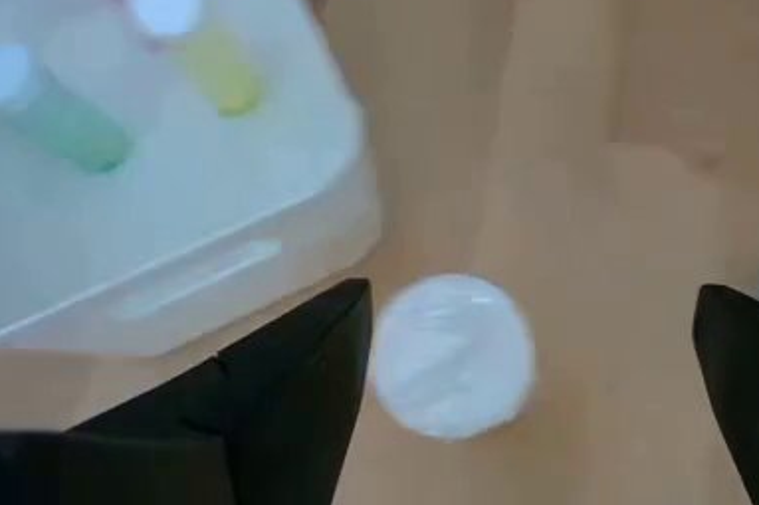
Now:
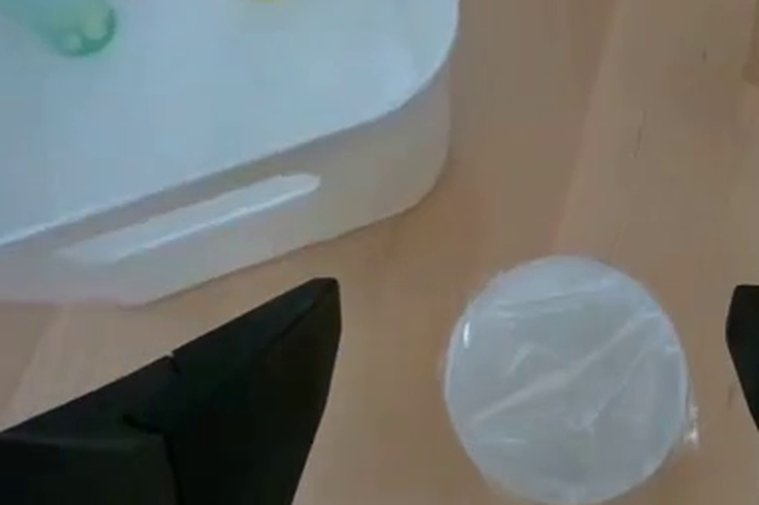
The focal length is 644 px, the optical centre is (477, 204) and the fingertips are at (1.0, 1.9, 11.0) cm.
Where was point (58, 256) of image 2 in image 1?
[101, 314]
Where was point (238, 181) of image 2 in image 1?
[224, 248]
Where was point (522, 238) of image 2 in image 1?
[446, 270]
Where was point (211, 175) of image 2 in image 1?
[205, 246]
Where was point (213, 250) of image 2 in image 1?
[208, 306]
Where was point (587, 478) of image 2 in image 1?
[468, 422]
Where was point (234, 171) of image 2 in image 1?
[221, 242]
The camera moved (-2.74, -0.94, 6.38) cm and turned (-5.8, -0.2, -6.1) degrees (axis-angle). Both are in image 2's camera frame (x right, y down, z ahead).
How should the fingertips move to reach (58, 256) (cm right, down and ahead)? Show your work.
Same point in image 1: (101, 314)
Lens distortion: small
Corrected for the turn = (101, 314) rotated by (5.8, 0.2, 6.1) degrees = (101, 208)
Disparity in y = 208 - 256 = -48 px
Pixels from centre = 208 - 204 = 4 px
Depth = (focal length * move down - pixels from centre * move ahead) / disparity = (644 * (-0.94) - 4 * 6.38) / (-48) = (-605.36 - 25.52) / (-48) = -630.88 / (-48) = 13.1 cm
Right of the camera = (x - centre x) * depth / focal length = (58 - 477) * 13.1 / 644 = -8.5 cm
Down from the camera = (y - centre y) * depth / focal length = (256 - 204) * 13.1 / 644 = 1.1 cm
Offset = (right, down, depth) - fingertips = (-8.5, 1.1, 13.1) - (1.0, 1.9, 11.0) = (-9.5, -0.8, 2.1) cm
If I closed now, would that point be between the fingertips? no
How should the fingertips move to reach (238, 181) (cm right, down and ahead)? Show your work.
Same point in image 1: (224, 248)
Lens distortion: small
Corrected for the turn = (224, 248) rotated by (5.8, 0.2, 6.1) degrees = (227, 156)
Disparity in y = 156 - 181 = -25 px
Pixels from centre = 156 - 204 = -48 px
Depth = (focal length * move down - pixels from centre * move ahead) / disparity = (644 * (-0.94) - (-48) * 6.38) / (-25) = (-605.36 - (-306.24)) / (-25) = -299.12 / (-25) = 12.0 cm
Right of the camera = (x - centre x) * depth / focal length = (238 - 477) * 12.0 / 644 = -4.5 cm
Down from the camera = (y - centre y) * depth / focal length = (181 - 204) * 12.0 / 644 = -0.4 cm
Offset = (right, down, depth) - fingertips = (-4.5, -0.4, 12.0) - (1.0, 1.9, 11.0) = (-5.5, -2.3, 1.0) cm
If I closed now, would that point be between the fingertips? no
